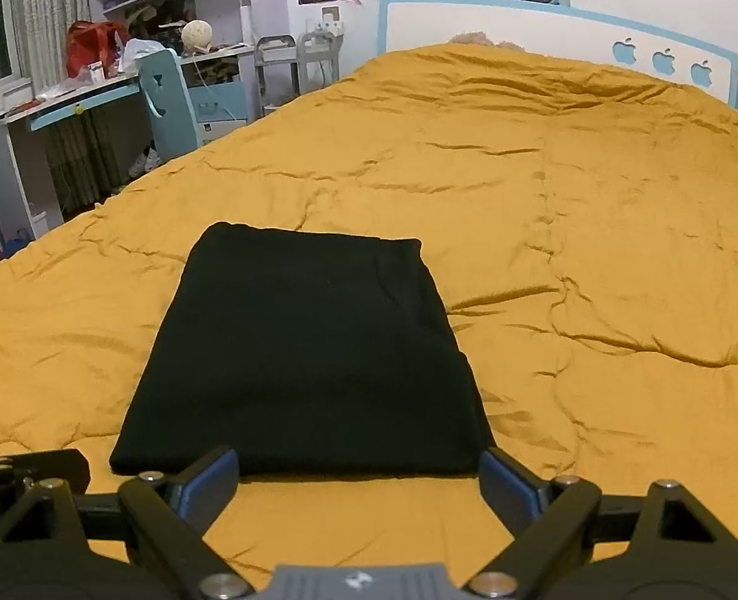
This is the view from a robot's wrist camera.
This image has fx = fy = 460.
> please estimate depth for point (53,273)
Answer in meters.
0.562 meters
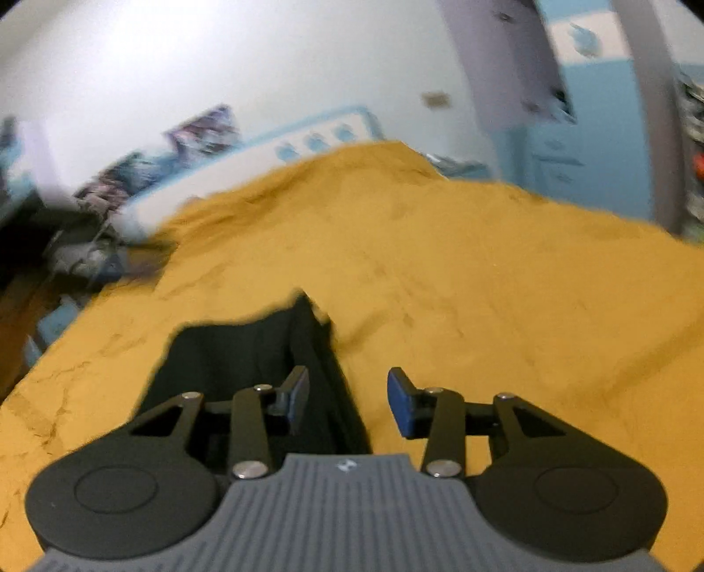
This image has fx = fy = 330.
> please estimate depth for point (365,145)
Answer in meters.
1.659 meters
